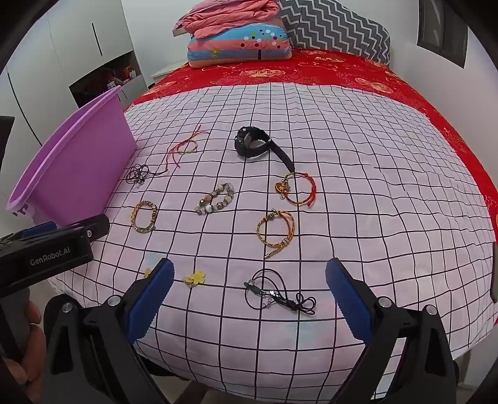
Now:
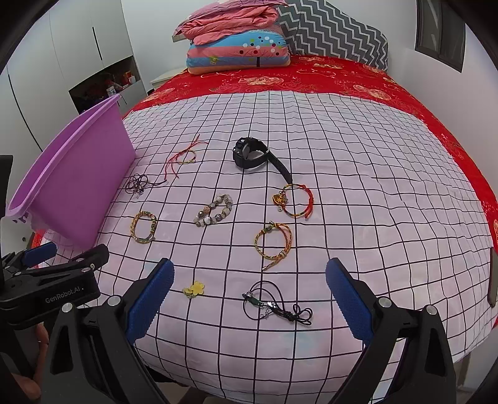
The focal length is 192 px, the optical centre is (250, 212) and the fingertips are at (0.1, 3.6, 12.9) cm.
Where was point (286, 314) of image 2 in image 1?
[289, 303]
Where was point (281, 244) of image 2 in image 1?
[284, 232]
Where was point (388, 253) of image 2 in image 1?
[392, 243]
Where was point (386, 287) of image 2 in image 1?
[390, 277]
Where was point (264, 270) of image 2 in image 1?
[266, 258]
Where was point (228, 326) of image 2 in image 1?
[229, 316]
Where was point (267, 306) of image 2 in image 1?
[269, 295]
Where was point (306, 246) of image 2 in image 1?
[309, 234]
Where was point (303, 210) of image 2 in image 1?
[306, 198]
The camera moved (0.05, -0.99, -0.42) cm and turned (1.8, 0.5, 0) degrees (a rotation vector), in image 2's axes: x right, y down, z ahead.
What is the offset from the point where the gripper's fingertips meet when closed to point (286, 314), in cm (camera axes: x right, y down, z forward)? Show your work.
Match in image 1: (289, 303)
Lens distortion: too large to triangulate
Depth: about 20.7 cm
Right of the camera: about 4.4 cm
Down from the camera: about 12.5 cm
Offset = (right, down, depth) - fingertips = (4.4, 12.5, 20.7) - (0.1, 3.6, 12.9) = (4.3, 8.9, 7.8) cm
Between the fingers? no
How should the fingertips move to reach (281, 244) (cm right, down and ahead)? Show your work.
Match in image 1: (284, 232)
Lens distortion: small
Corrected for the turn = (284, 232) rotated by (-1.8, -0.5, 0) degrees = (282, 238)
Shift in y = 238 - 244 = -6 px, too small to triangulate
Depth: about 27.0 cm
Right of the camera: about 4.5 cm
Down from the camera: about 4.6 cm
Offset = (right, down, depth) - fingertips = (4.5, 4.6, 27.0) - (0.1, 3.6, 12.9) = (4.4, 1.0, 14.1) cm
Between the fingers? no
